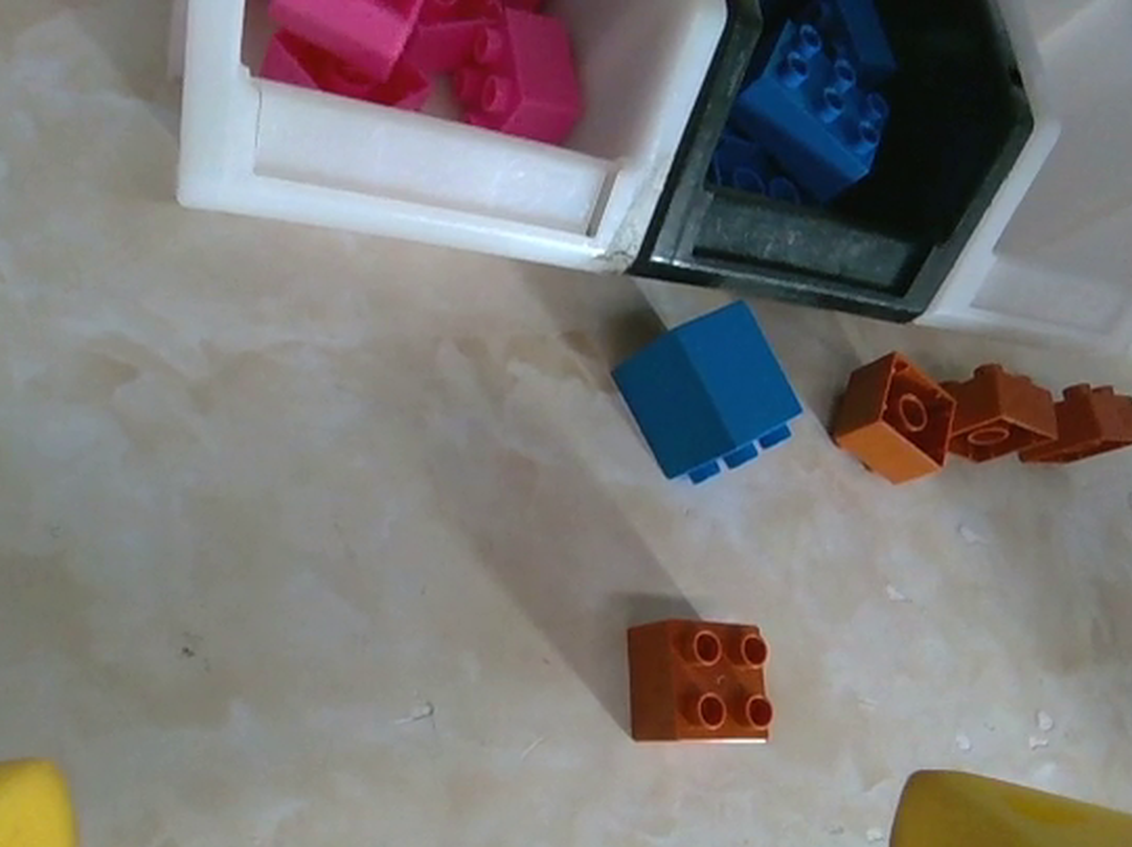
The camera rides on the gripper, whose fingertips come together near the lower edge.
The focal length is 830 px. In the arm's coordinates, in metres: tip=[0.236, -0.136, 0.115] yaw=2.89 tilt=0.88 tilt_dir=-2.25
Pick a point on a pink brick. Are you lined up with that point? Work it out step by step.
Pink brick: pixel (519, 88)
Where the gripper would land if lowered vertically: (271, 793)
Offset right in the image ≈ 0.043 m
Offset up in the image ≈ 0.183 m
Image right, in the arm's axes = (cos(yaw), sin(yaw)) = (cos(2.89), sin(2.89)) = (-0.969, 0.249)
Image up, in the arm's axes = (-sin(yaw), cos(yaw)) = (-0.249, -0.969)
Move = offset right * image right + offset up * image up = 0.043 * (-0.969, 0.249) + 0.183 * (-0.249, -0.969) = (-0.087, -0.167) m
New position = tip + move = (0.236, -0.136) + (-0.087, -0.167) = (0.149, -0.303) m
Distance to move = sqrt((-0.087)^2 + (-0.167)^2) = 0.188 m
Lined up (within 0.02 m)? 0.188 >= 0.02, so no
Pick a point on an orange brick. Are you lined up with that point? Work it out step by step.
Orange brick: pixel (1003, 408)
Where the gripper would land if lowered vertically: (271, 793)
Offset right in the image ≈ 0.234 m
Offset up in the image ≈ 0.127 m
Image right, in the arm's axes = (cos(yaw), sin(yaw)) = (cos(2.89), sin(2.89)) = (-0.969, 0.249)
Image up, in the arm's axes = (-sin(yaw), cos(yaw)) = (-0.249, -0.969)
Move = offset right * image right + offset up * image up = 0.234 * (-0.969, 0.249) + 0.127 * (-0.249, -0.969) = (-0.258, -0.065) m
New position = tip + move = (0.236, -0.136) + (-0.258, -0.065) = (-0.022, -0.201) m
Distance to move = sqrt((-0.258)^2 + (-0.065)^2) = 0.266 m
Lined up (within 0.02 m)? 0.266 >= 0.02, so no
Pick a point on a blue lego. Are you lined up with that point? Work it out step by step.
Blue lego: pixel (710, 398)
Where the gripper would land if lowered vertically: (271, 793)
Offset right in the image ≈ 0.103 m
Offset up in the image ≈ 0.104 m
Image right, in the arm's axes = (cos(yaw), sin(yaw)) = (cos(2.89), sin(2.89)) = (-0.969, 0.249)
Image up, in the arm's axes = (-sin(yaw), cos(yaw)) = (-0.249, -0.969)
Move = offset right * image right + offset up * image up = 0.103 * (-0.969, 0.249) + 0.104 * (-0.249, -0.969) = (-0.126, -0.075) m
New position = tip + move = (0.236, -0.136) + (-0.126, -0.075) = (0.110, -0.211) m
Distance to move = sqrt((-0.126)^2 + (-0.075)^2) = 0.147 m
Lined up (within 0.02 m)? 0.147 >= 0.02, so no
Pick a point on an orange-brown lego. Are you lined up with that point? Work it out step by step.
Orange-brown lego: pixel (695, 670)
Where the gripper would land if lowered vertically: (271, 793)
Offset right in the image ≈ 0.103 m
Offset up in the image ≈ 0.032 m
Image right, in the arm's axes = (cos(yaw), sin(yaw)) = (cos(2.89), sin(2.89)) = (-0.969, 0.249)
Image up, in the arm's axes = (-sin(yaw), cos(yaw)) = (-0.249, -0.969)
Move = offset right * image right + offset up * image up = 0.103 * (-0.969, 0.249) + 0.032 * (-0.249, -0.969) = (-0.108, -0.005) m
New position = tip + move = (0.236, -0.136) + (-0.108, -0.005) = (0.128, -0.141) m
Distance to move = sqrt((-0.108)^2 + (-0.005)^2) = 0.108 m
Lined up (within 0.02 m)? 0.108 >= 0.02, so no
